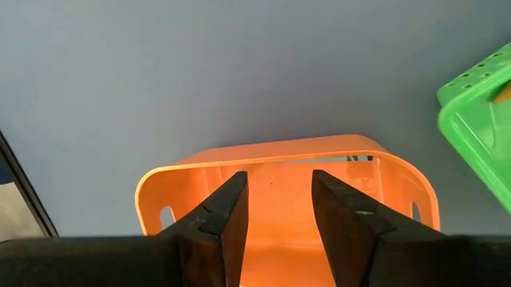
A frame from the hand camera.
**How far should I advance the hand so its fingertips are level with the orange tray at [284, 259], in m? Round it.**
0.05 m or so.

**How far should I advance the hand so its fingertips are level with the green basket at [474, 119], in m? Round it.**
0.04 m or so.

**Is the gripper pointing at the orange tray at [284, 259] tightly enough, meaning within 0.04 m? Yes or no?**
no

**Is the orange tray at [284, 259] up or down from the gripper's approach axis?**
Shift down.

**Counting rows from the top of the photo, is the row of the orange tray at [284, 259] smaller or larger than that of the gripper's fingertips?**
The row number is larger for the orange tray at [284, 259].

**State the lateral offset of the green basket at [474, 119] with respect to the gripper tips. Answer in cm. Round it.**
11 cm right, roughly.

